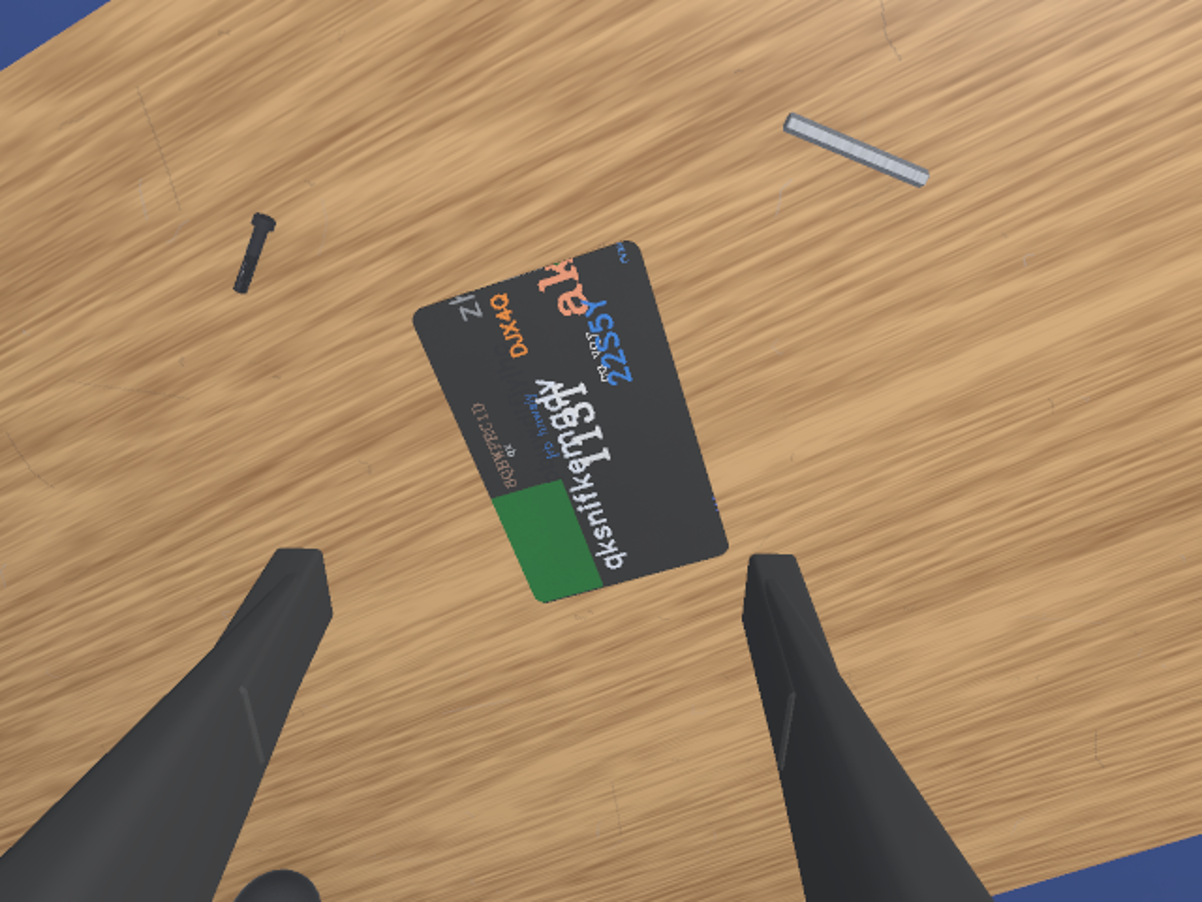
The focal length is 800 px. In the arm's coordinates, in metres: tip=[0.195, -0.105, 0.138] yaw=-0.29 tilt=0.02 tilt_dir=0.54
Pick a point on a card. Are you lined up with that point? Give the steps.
Card: pixel (577, 421)
Where the gripper would land: (549, 460)
Error right in the image ≈ 0.006 m
Error up in the image ≈ 0.010 m
Image right, in the arm's axes = (cos(yaw), sin(yaw)) = (cos(-0.29), sin(-0.29)) = (0.958, -0.286)
Image up, in the arm's axes = (-sin(yaw), cos(yaw)) = (0.286, 0.958)
Move = error right × image right + error up × image up = 0.006 × (0.958, -0.286) + 0.010 × (0.286, 0.958) = (0.009, 0.008) m
Goal = tip + move = (0.195, -0.105) + (0.009, 0.008) = (0.204, -0.097) m
Distance to move = √(0.009² + 0.008²) = 0.012 m
Lined up (within 0.02 m)? 0.012 < 0.02, so yes
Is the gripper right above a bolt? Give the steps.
Bolt: pixel (254, 250)
Where the gripper would land: (549, 460)
Error right in the image ≈ -0.062 m
Error up in the image ≈ 0.051 m
Image right, in the arm's axes = (cos(yaw), sin(yaw)) = (cos(-0.29), sin(-0.29)) = (0.958, -0.286)
Image up, in the arm's axes = (-sin(yaw), cos(yaw)) = (0.286, 0.958)
Move = error right × image right + error up × image up = -0.062 × (0.958, -0.286) + 0.051 × (0.286, 0.958) = (-0.045, 0.067) m
Goal = tip + move = (0.195, -0.105) + (-0.045, 0.067) = (0.150, -0.038) m
Distance to move = √((-0.045)² + 0.067²) = 0.081 m
Lined up (within 0.02 m)? 0.081 ≥ 0.02, so no
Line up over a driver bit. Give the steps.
Driver bit: pixel (855, 151)
Where the gripper would land: (549, 460)
Error right in the image ≈ 0.064 m
Error up in the image ≈ 0.072 m
Image right, in the arm's axes = (cos(yaw), sin(yaw)) = (cos(-0.29), sin(-0.29)) = (0.958, -0.286)
Image up, in the arm's axes = (-sin(yaw), cos(yaw)) = (0.286, 0.958)
Move = error right × image right + error up × image up = 0.064 × (0.958, -0.286) + 0.072 × (0.286, 0.958) = (0.082, 0.051) m
Goal = tip + move = (0.195, -0.105) + (0.082, 0.051) = (0.277, -0.054) m
Distance to move = √(0.082² + 0.051²) = 0.097 m
Already lined up (within 0.02 m)? 0.097 ≥ 0.02, so no
